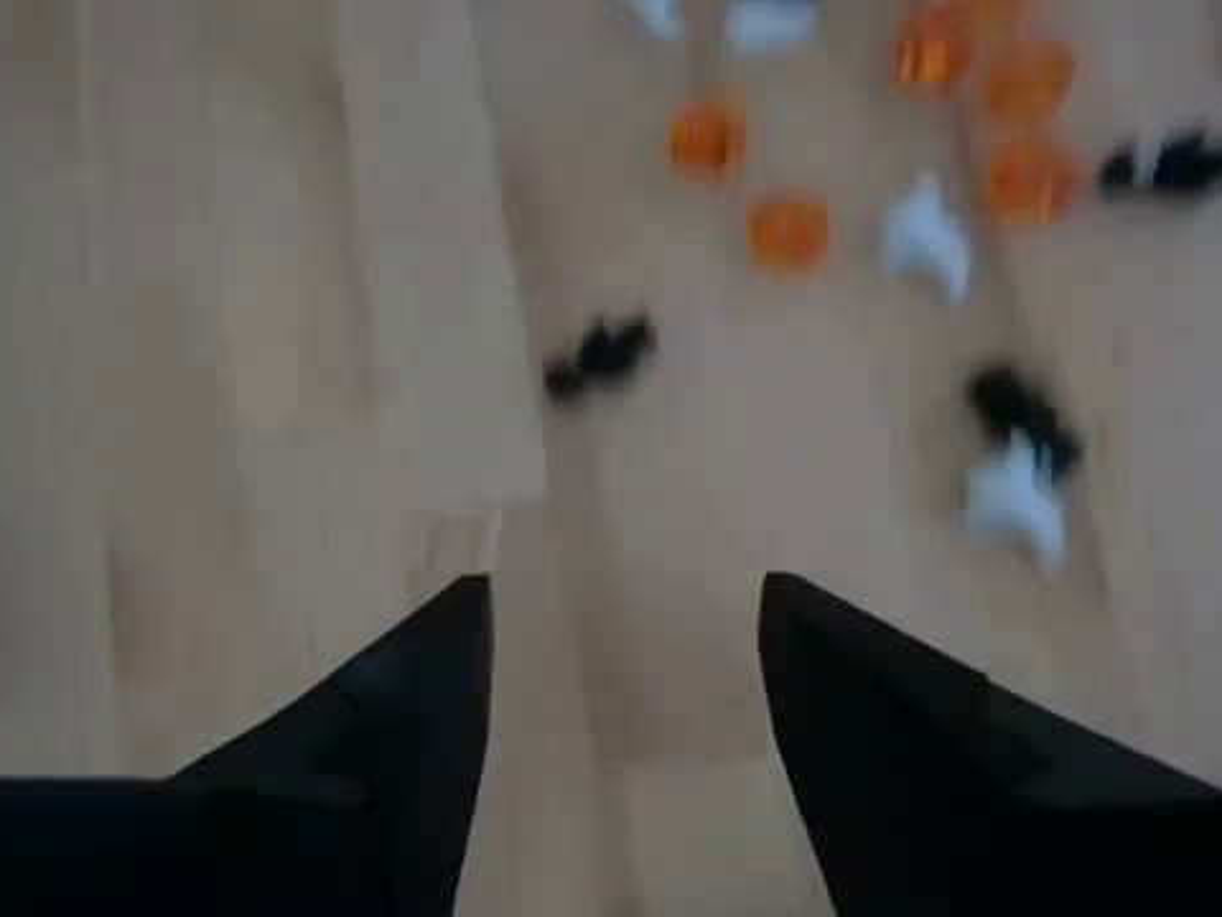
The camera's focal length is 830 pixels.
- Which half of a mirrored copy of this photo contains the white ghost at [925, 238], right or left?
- Left.
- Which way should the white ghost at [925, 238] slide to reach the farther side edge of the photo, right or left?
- Left.
